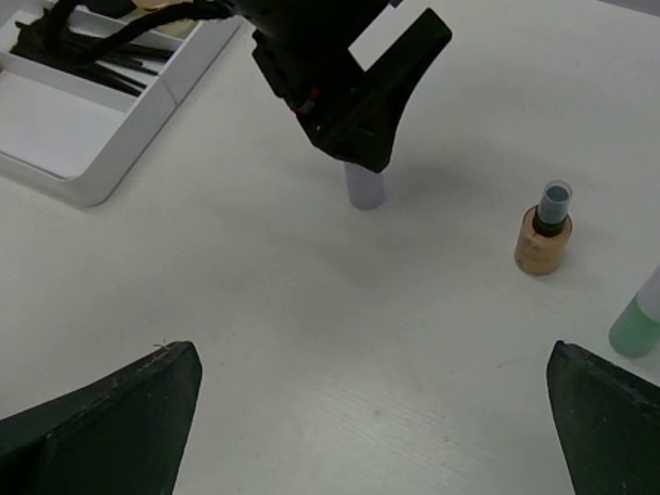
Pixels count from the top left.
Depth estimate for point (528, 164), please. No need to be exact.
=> About 51 cm.
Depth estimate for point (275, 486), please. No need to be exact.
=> About 41 cm.
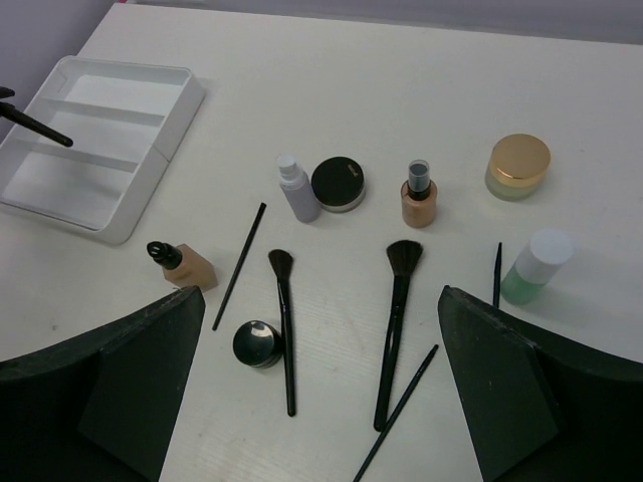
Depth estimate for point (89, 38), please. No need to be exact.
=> About 73 cm.
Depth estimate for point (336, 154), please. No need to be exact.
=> About 50 cm.
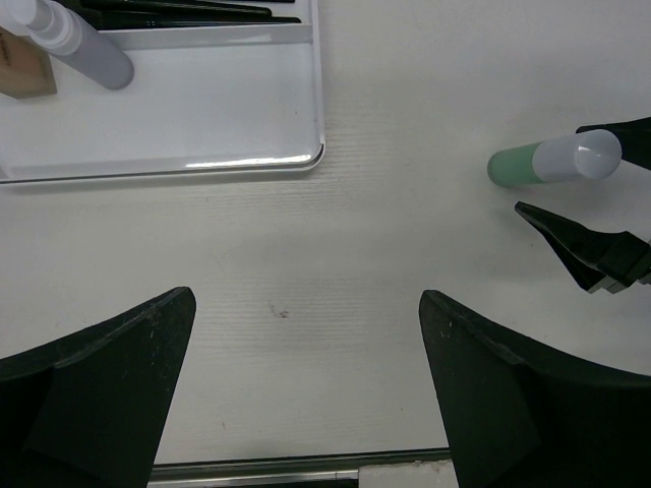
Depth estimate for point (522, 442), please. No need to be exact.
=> About 7 cm.
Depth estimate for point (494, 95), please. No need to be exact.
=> About 34 cm.
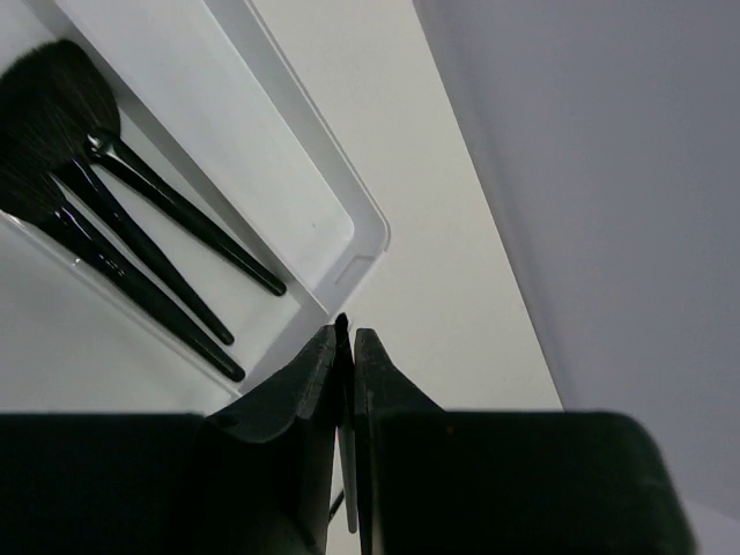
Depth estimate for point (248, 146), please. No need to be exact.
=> About 29 cm.
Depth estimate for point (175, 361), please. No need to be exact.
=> About 28 cm.
